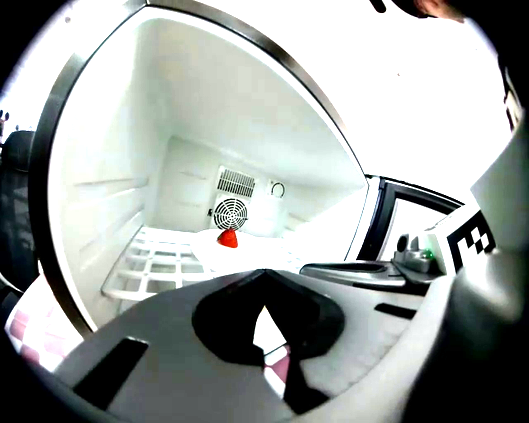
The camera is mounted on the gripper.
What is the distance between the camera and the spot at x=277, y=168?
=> approx. 27.3 cm
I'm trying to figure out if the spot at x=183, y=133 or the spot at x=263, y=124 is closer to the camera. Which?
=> the spot at x=263, y=124
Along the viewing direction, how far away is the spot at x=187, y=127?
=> approx. 14.8 cm
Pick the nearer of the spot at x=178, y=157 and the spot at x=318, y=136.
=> the spot at x=318, y=136
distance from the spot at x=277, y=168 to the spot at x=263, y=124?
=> approx. 15.4 cm
